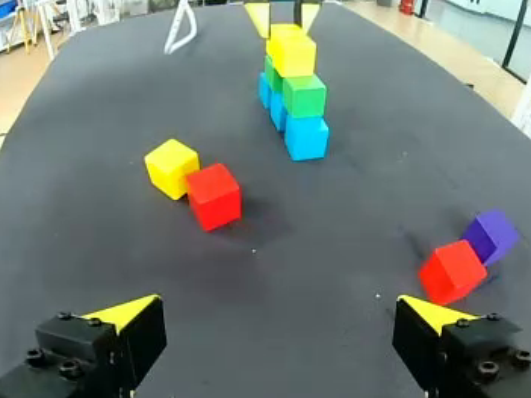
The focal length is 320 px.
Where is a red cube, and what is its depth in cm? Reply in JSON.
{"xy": [212, 188], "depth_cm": 20.7}
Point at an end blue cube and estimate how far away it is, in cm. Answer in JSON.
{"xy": [306, 135], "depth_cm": 26.5}
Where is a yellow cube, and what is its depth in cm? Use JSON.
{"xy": [171, 161], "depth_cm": 22.2}
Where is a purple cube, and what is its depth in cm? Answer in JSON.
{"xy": [490, 233], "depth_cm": 19.6}
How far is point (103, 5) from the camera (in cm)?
194.3
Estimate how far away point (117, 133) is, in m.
0.290
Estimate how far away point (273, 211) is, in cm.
23.4
